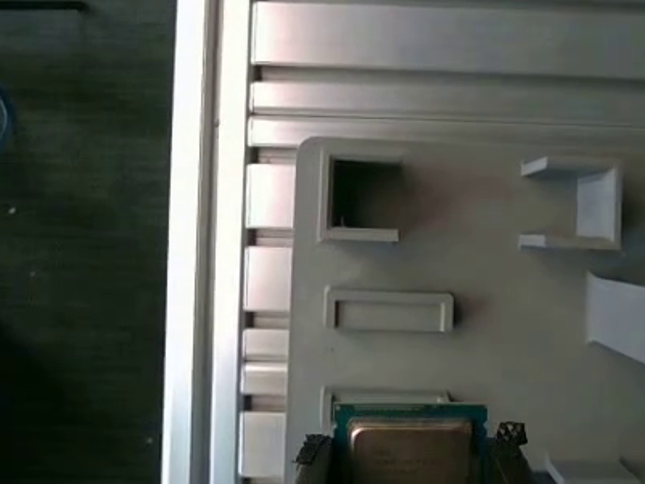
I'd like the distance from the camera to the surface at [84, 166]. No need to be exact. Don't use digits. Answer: one hundred eighteen centimetres
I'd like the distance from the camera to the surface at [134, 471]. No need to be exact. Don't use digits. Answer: one hundred eighteen centimetres
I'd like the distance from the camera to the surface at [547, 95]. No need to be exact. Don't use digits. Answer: thirty-one centimetres
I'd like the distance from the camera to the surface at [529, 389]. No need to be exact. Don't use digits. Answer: thirty centimetres
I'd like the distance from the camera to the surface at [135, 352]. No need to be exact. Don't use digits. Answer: one hundred eighteen centimetres
